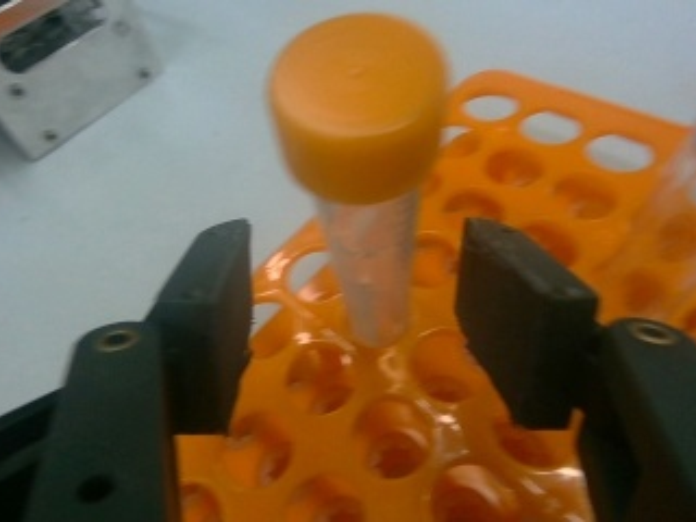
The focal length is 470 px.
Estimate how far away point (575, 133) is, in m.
0.162
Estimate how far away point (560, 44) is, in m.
0.257
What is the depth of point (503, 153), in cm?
15.2
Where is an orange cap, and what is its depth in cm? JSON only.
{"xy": [357, 77], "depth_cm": 5.1}
